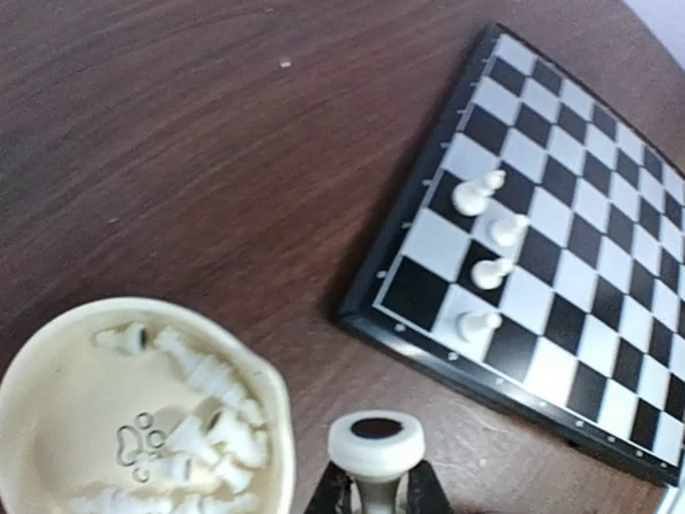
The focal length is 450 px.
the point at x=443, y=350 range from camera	0.220 m.
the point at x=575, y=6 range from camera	0.409 m.
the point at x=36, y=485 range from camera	0.151 m.
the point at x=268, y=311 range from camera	0.220 m.
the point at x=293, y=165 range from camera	0.249 m.
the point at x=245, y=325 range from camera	0.215 m.
